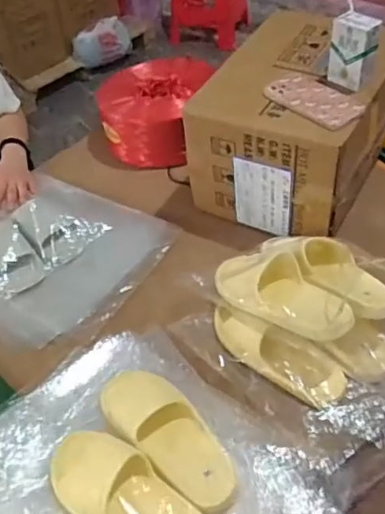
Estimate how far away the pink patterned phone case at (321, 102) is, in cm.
87.8
